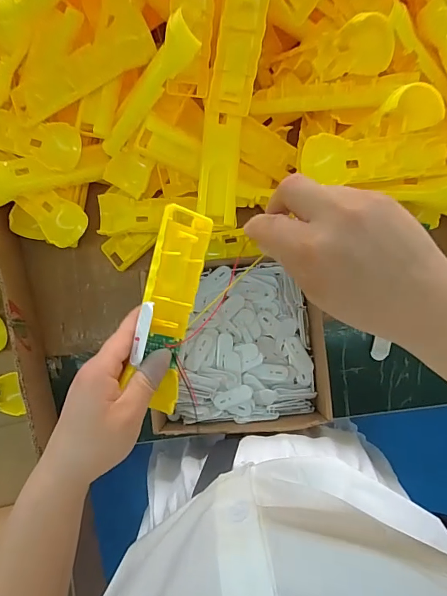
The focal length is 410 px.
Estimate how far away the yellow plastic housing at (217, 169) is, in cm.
43.1
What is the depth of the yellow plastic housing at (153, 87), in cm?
41.7
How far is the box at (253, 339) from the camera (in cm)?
49.2
